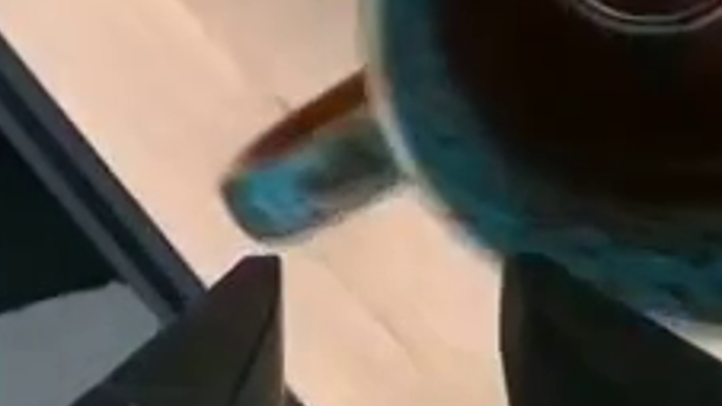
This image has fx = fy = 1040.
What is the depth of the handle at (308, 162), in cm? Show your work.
Physical size: about 2.0 cm
Endpoints: (285, 122), (339, 216)
Apparent size = sqrt((339 - 285)^2 + (216 - 122)^2) = 108 px
Distance = focal length * physical size / apparent size = 1040 * 2.0 / 108 = 19.3 cm
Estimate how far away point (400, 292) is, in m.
0.293
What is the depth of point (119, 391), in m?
0.073
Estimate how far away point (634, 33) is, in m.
0.245
